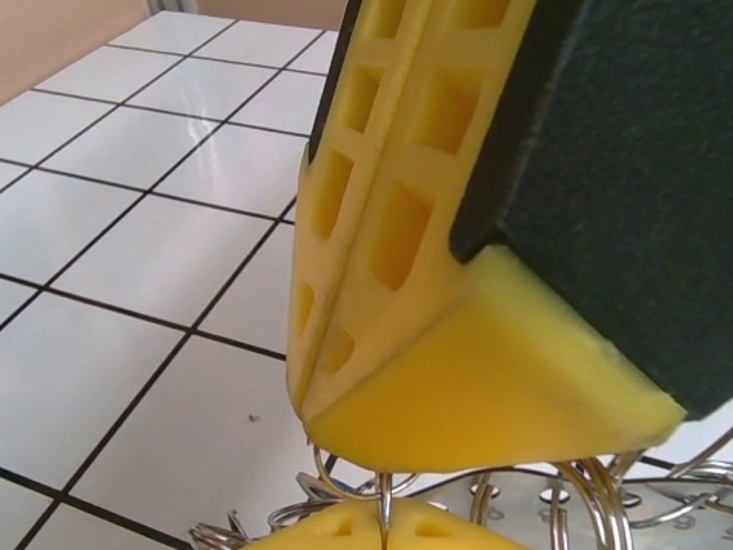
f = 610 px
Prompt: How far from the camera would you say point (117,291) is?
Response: Approximately 0.344 metres.

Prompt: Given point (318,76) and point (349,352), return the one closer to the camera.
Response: Point (349,352).

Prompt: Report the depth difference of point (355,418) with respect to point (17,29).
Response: Approximately -0.498 metres.

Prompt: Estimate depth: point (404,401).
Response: Approximately 0.061 metres.

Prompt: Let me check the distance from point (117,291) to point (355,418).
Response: Approximately 0.311 metres.

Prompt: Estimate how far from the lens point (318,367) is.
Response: Approximately 0.070 metres.

